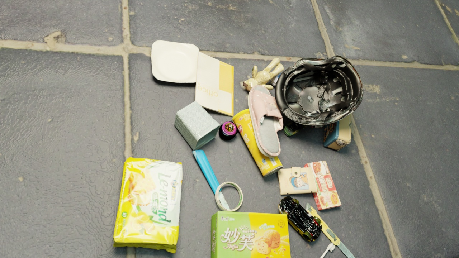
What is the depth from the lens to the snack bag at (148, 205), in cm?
86.5
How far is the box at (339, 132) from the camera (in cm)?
115.1
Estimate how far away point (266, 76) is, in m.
1.104
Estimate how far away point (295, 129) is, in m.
1.104
